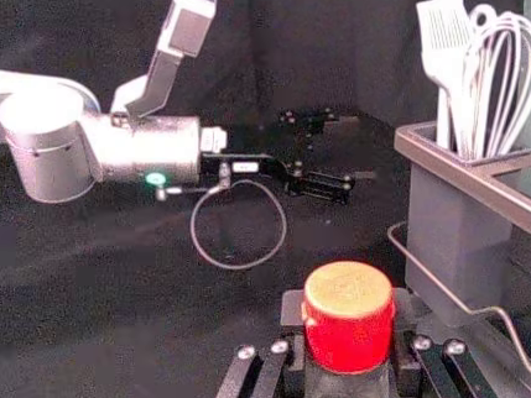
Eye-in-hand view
Query: How broad is the red cap located at (348, 314) (inches)?
Result: 1.0
